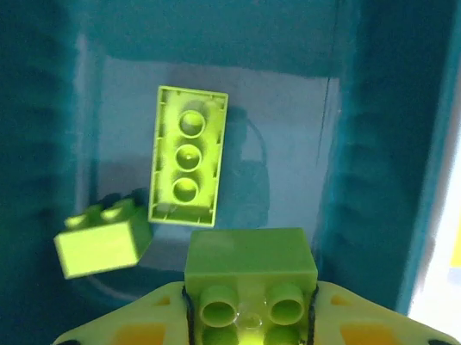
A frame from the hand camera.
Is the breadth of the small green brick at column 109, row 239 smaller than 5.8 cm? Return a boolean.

True

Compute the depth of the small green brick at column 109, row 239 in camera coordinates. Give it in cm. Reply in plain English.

Maybe 14.4 cm.

